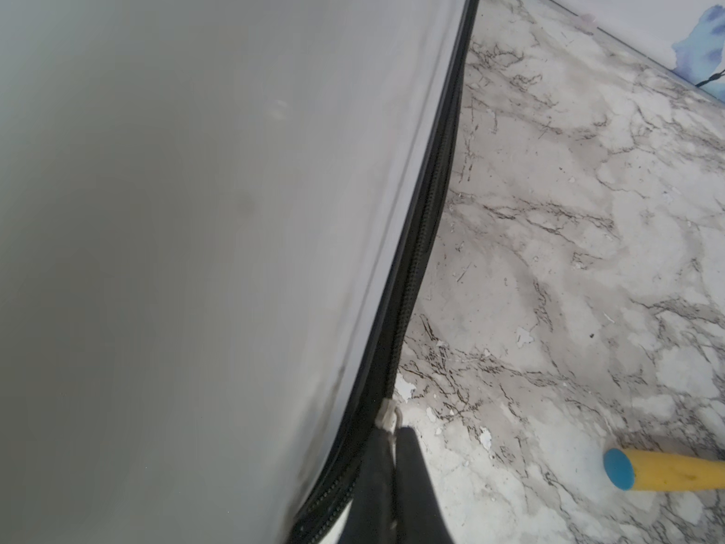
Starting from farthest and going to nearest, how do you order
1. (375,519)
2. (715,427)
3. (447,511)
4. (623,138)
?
(623,138) > (715,427) > (447,511) > (375,519)

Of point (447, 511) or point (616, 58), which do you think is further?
point (616, 58)

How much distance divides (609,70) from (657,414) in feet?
1.003

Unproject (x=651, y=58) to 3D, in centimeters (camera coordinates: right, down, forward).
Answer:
(31.0, -21.3, 31.3)

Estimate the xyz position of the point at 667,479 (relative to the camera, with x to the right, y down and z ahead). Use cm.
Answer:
(21.9, 13.9, 20.8)

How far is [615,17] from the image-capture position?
30.5 cm

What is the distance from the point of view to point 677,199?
10.90 inches

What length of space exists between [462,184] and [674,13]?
0.272 m

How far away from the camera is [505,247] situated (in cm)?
25.7

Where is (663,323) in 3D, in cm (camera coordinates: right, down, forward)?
(26.1, 4.2, 25.2)

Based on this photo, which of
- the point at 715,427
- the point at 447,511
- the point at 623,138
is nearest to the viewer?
the point at 447,511

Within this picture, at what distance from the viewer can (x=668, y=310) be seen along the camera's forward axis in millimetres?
254

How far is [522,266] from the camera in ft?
0.834

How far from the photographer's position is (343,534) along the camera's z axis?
0.201 ft

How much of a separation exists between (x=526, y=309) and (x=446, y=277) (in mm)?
71

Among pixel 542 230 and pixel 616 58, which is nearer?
pixel 542 230

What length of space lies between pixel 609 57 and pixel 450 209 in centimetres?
24.1

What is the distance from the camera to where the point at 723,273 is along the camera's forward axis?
265 millimetres

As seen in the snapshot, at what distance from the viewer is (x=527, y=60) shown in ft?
0.968

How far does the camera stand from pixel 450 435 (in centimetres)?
22.7

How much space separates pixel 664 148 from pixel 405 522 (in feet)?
1.306

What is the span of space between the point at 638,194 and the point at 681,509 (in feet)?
0.805

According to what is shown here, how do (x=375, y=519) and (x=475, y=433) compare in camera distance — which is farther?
(x=475, y=433)
